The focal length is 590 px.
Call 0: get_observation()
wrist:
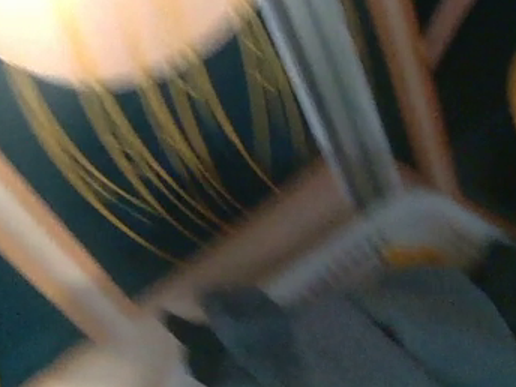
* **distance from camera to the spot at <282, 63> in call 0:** 46.4 cm
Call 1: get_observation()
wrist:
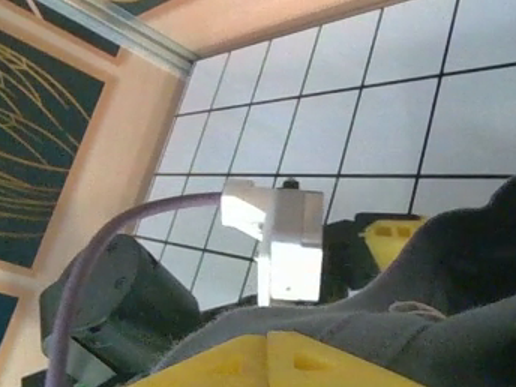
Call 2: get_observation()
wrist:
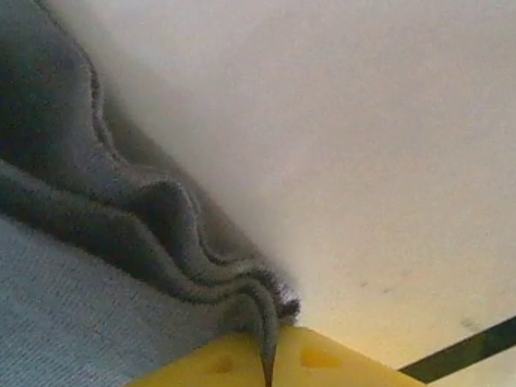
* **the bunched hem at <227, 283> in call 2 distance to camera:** 9.4 cm
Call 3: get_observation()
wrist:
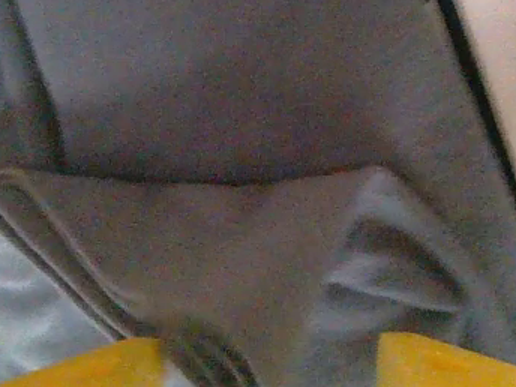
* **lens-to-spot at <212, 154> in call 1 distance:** 81.3 cm
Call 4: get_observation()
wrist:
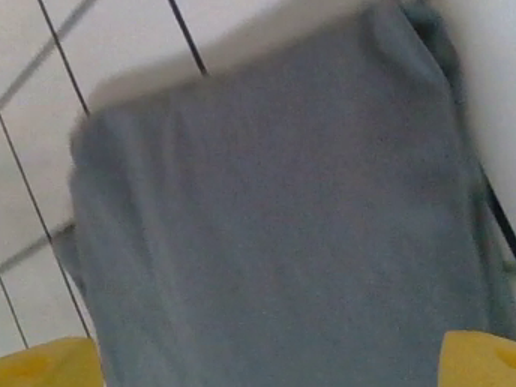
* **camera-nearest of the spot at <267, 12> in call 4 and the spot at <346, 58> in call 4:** the spot at <346, 58> in call 4
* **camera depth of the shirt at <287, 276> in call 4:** 24.6 cm
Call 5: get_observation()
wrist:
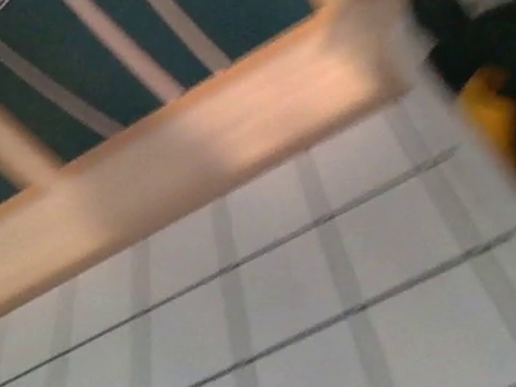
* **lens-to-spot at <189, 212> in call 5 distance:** 63.9 cm
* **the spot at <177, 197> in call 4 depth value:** 27.9 cm
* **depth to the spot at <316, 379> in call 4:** 24.6 cm
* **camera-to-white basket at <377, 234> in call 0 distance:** 48.6 cm
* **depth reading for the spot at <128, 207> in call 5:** 64.3 cm
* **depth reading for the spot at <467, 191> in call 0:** 45.2 cm
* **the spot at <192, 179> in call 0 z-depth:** 47.0 cm
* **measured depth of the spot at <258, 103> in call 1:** 76.8 cm
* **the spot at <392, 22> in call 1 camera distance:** 62.1 cm
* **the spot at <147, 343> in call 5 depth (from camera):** 54.9 cm
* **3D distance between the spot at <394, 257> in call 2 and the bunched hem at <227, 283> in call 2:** 2.6 cm
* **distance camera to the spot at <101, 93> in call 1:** 92.9 cm
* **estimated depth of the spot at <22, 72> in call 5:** 53.0 cm
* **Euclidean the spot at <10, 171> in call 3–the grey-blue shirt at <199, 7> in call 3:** 8.1 cm
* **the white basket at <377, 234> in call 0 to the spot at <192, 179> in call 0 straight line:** 15.6 cm
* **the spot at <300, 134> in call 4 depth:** 22.9 cm
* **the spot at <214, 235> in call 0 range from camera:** 50.7 cm
